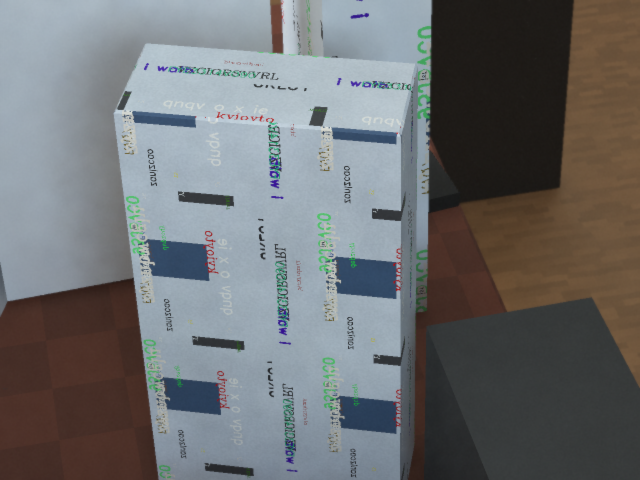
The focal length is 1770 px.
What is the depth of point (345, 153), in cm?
51.7
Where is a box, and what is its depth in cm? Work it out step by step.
Position in the image: (274, 261)
Edge pixels: (132, 261), (415, 261)
Apparent size = 415 - 132 = 283 px
Actual size ≈ 9.1 cm
Distance from the camera = focal length * actual size / apparent size = 1770 * 9.1 / 283 = 56.9 cm
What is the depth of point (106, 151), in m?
0.673
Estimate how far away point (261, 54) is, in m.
0.543
